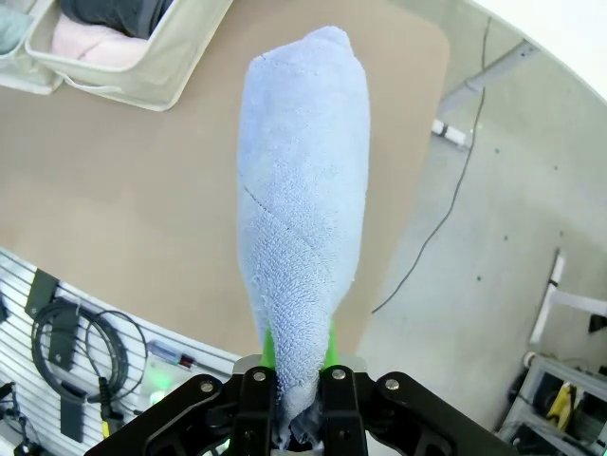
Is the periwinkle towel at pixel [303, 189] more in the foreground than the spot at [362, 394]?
No
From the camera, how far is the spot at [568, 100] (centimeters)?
150.8 cm
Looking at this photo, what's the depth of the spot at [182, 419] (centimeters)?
8.5 cm
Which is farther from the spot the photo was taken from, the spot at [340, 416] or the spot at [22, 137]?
The spot at [22, 137]
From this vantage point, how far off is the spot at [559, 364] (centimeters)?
125.6 cm
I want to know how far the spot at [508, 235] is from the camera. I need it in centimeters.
146.7 cm
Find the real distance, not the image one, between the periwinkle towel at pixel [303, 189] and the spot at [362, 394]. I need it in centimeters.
7.6 cm
